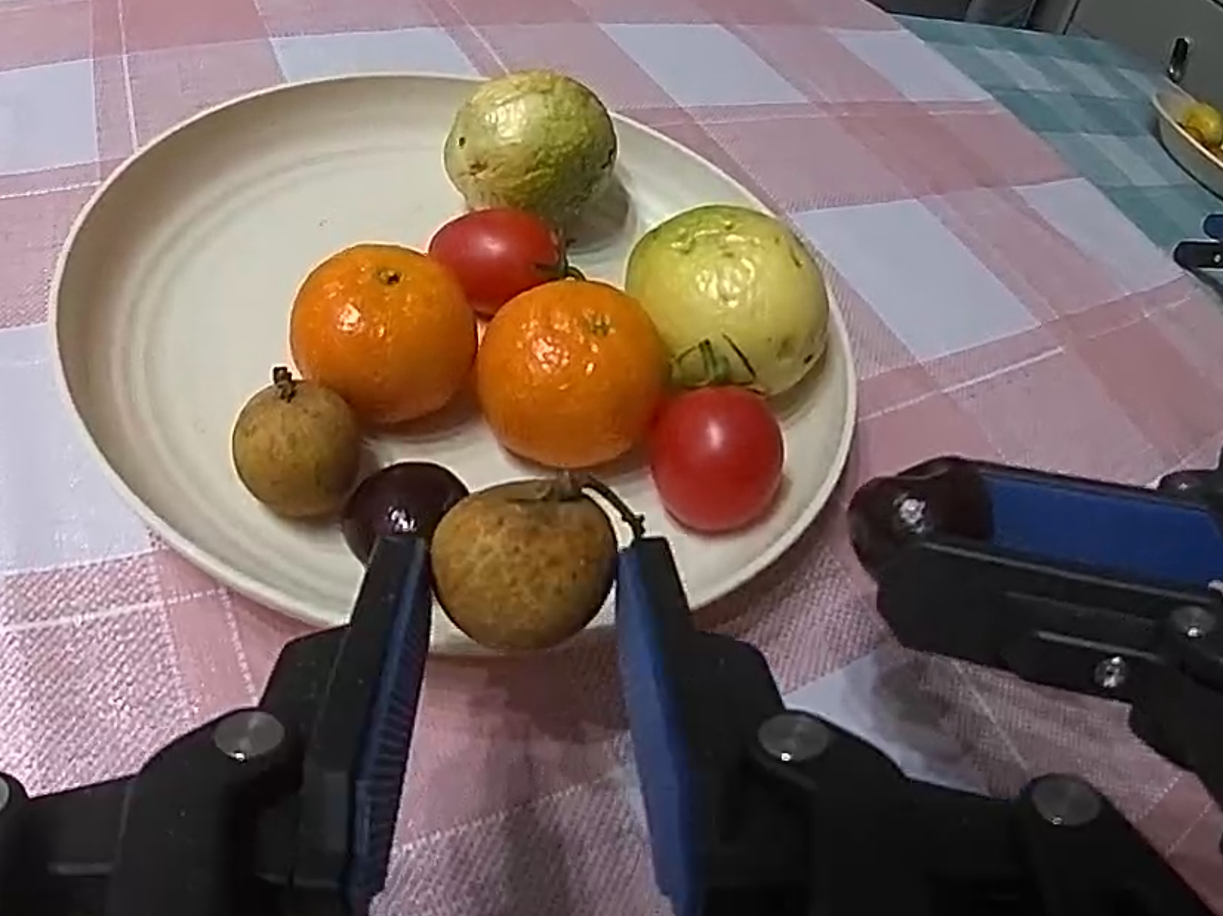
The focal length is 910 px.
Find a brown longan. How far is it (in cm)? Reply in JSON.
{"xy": [520, 568], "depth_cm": 11.1}
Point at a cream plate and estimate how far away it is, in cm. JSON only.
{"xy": [190, 286], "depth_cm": 22.5}
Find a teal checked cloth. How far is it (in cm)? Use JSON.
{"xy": [1063, 79], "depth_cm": 83.3}
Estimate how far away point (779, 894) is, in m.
0.065
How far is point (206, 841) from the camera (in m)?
0.064
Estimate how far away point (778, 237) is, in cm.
21.0
